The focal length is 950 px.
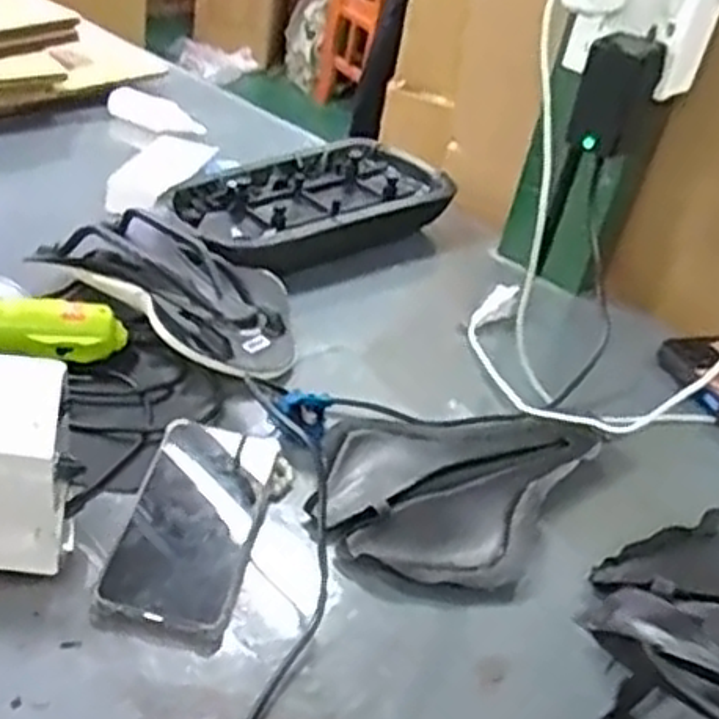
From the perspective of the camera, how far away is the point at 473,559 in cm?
58.8

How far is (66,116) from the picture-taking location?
1.14 metres

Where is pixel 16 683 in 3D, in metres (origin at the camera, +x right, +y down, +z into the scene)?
(-0.180, 0.170, 0.460)

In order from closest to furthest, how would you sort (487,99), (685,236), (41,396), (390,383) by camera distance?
(41,396)
(390,383)
(685,236)
(487,99)

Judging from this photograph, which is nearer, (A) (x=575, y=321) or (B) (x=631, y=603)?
(B) (x=631, y=603)

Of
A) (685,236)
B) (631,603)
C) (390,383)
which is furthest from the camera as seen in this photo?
(685,236)

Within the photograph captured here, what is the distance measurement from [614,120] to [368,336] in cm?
23.6

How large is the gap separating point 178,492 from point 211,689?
0.14 meters

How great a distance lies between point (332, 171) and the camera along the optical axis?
1004mm

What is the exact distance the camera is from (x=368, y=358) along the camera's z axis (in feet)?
2.64

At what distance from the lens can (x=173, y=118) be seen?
1146mm

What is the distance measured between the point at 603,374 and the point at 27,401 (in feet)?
1.55

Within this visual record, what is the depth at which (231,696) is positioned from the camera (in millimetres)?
478

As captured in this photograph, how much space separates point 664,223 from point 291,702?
1.930 ft

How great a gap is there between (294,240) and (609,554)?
38.2 cm

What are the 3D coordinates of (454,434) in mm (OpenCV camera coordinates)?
(65, 56, 700)

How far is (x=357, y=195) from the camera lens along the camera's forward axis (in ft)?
3.28

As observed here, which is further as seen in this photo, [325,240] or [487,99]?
[487,99]

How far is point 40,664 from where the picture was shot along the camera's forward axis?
0.48 metres

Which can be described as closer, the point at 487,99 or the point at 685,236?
the point at 685,236

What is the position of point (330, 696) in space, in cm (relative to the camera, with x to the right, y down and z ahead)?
(-1.4, 17.9, 48.9)

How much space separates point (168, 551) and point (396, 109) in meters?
1.65

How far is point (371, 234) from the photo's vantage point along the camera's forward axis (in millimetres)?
910
